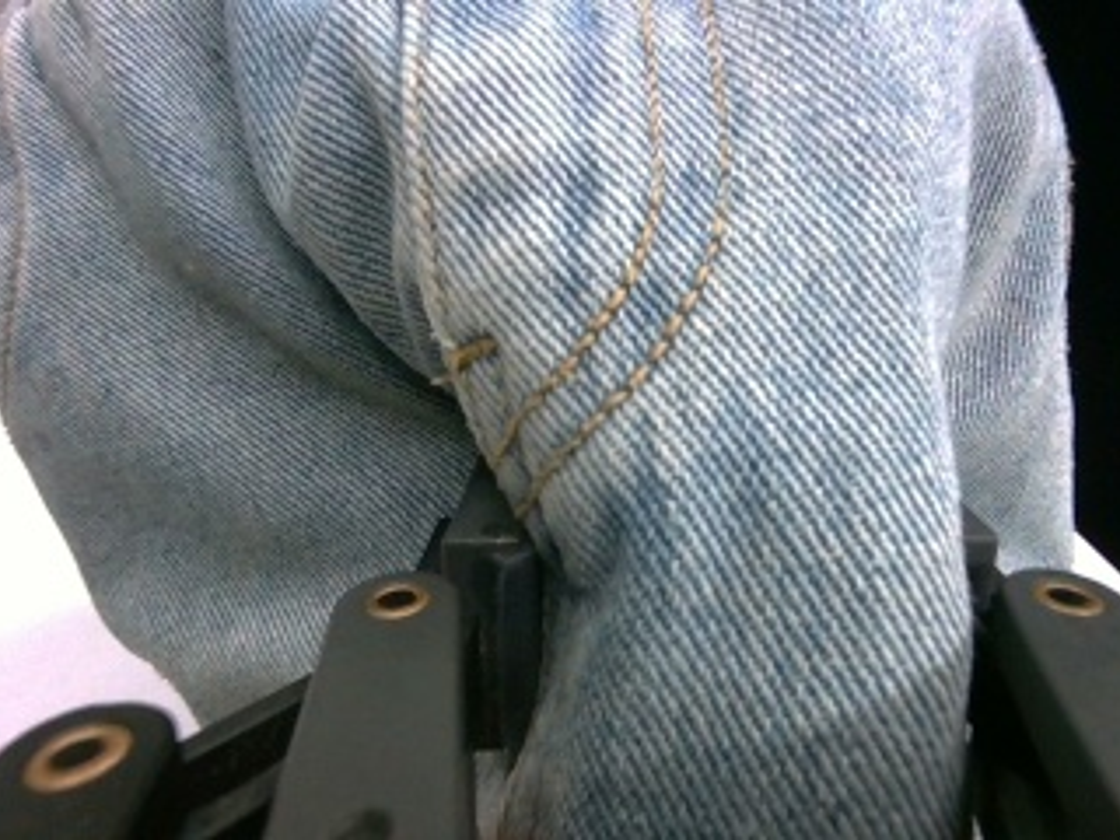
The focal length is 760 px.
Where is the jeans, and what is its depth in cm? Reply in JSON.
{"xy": [631, 250], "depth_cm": 7.4}
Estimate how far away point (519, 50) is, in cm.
7.5
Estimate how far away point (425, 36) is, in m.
0.076
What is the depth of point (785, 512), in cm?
6.8
